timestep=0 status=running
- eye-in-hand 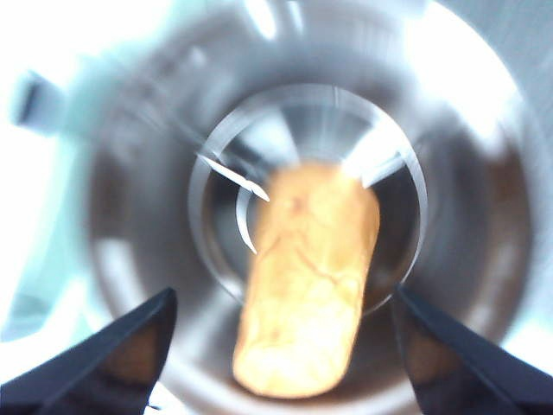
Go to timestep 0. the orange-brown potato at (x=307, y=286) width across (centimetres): 4.6
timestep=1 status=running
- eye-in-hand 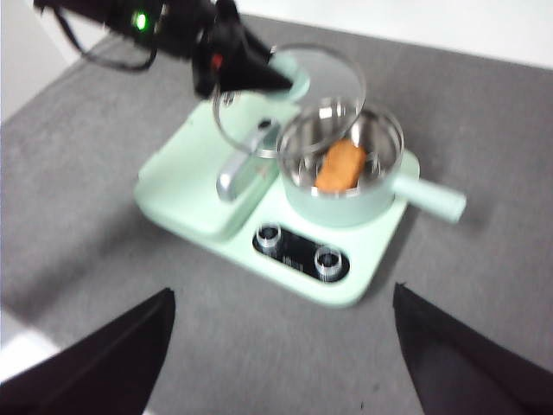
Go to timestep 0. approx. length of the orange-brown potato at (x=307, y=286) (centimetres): 9.2
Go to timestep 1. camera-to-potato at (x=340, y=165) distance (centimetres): 46.4
